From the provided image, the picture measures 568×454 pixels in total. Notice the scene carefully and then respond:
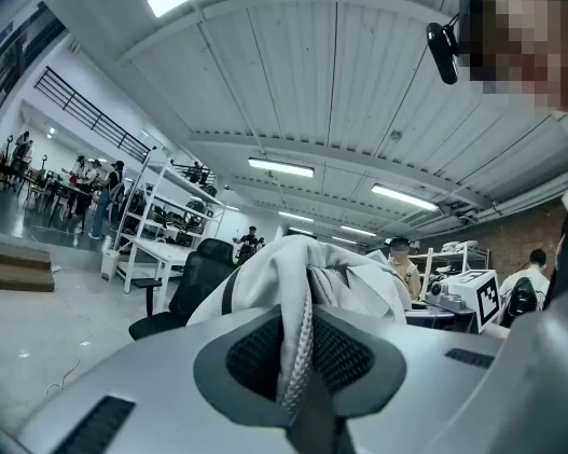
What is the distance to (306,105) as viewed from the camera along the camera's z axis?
1682 mm

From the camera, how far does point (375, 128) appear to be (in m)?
1.661

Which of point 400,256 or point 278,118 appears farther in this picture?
point 278,118

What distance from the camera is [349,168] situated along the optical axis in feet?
8.741

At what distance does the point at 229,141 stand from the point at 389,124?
8.229 feet

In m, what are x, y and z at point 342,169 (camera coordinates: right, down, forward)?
(1.059, -1.048, 2.771)

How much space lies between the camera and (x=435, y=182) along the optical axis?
1.887 meters

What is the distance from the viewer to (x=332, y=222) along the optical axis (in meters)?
5.027

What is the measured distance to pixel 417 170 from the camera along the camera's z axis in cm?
197.5

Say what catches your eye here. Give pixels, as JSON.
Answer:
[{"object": "narrow woven strap", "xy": [293, 321]}]

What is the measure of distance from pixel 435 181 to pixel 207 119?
3893 mm

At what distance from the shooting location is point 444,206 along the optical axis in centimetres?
236.8

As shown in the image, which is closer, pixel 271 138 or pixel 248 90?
pixel 248 90

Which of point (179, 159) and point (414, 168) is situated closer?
point (414, 168)

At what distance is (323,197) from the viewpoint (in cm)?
415.3

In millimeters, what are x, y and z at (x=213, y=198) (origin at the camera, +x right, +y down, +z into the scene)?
(-1538, -608, 3417)

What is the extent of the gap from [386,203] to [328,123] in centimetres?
254.3

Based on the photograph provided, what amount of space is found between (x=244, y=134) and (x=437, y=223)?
463.5cm
